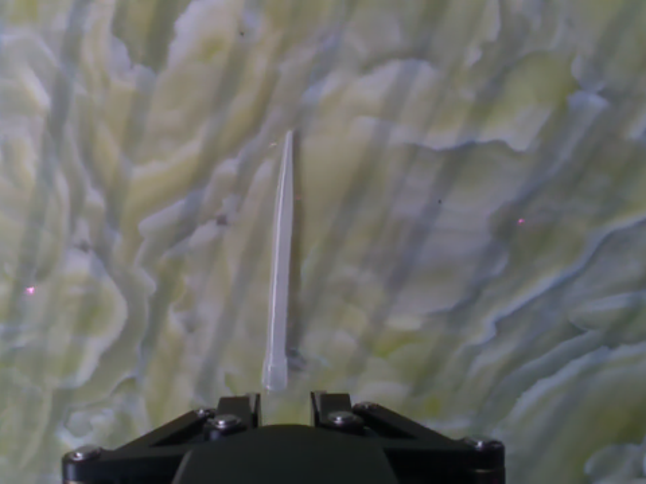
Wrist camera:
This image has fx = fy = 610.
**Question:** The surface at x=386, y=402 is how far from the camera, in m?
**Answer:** 0.365 meters

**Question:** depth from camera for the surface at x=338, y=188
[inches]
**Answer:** 12.5 inches

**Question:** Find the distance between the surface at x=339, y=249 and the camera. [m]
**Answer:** 0.329 meters

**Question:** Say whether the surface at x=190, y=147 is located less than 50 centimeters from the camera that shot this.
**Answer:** yes

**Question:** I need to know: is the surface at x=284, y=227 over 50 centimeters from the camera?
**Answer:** no

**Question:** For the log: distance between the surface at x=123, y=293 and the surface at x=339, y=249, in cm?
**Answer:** 12.9 centimeters

